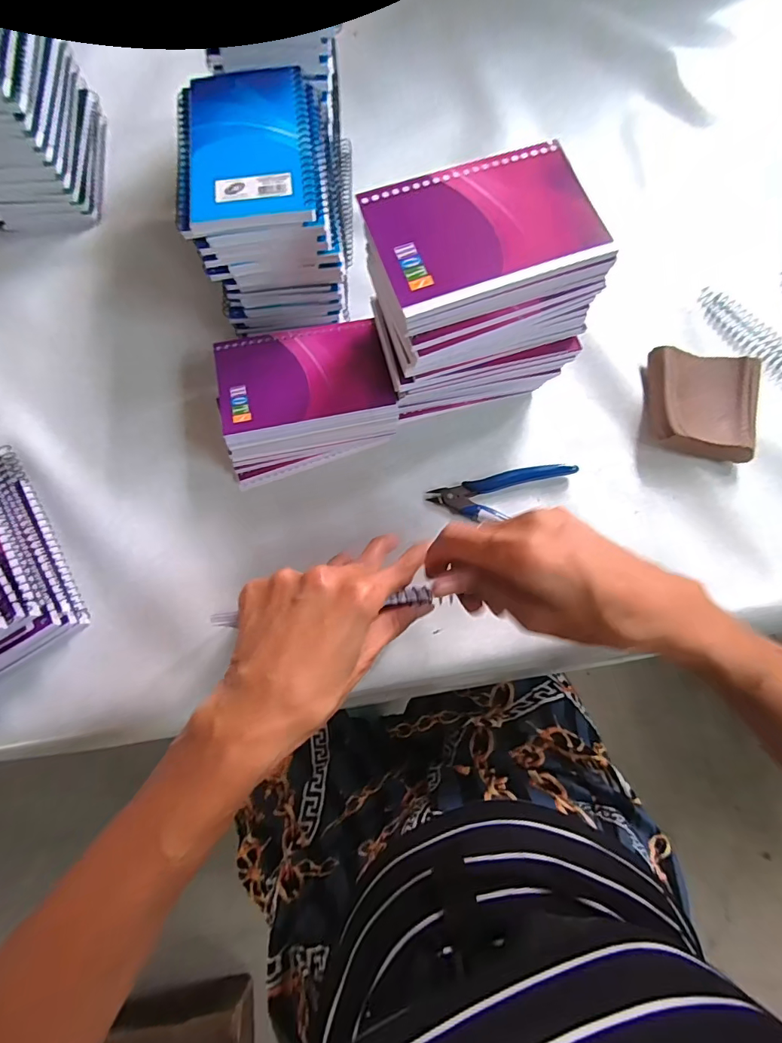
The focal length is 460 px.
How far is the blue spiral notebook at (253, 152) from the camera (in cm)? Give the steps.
Opposite edges: (253, 71), (253, 225)
Actual span ≈ 10.7 cm
Apparent span = 225 - 71 = 154 px
Distance from the camera = focal length × actual span / apparent span = 460 × 10.7 / 154 = 32.0 cm
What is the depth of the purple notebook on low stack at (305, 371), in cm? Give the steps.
Opposite edges: (218, 390), (385, 361)
Actual span ≈ 12.9 cm
Apparent span = √((385 - 218)² + (390 - 361)²) = 169 px
Distance from the camera = focal length × actual span / apparent span = 460 × 12.9 / 169 = 35.1 cm
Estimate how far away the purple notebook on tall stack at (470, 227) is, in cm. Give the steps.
Opposite edges: (373, 284), (602, 220)
Actual span ≈ 13.7 cm
Apparent span = √((602 - 373)² + (284 - 220)²) = 238 px
Distance from the camera = focal length × actual span / apparent span = 460 × 13.7 / 238 = 26.5 cm
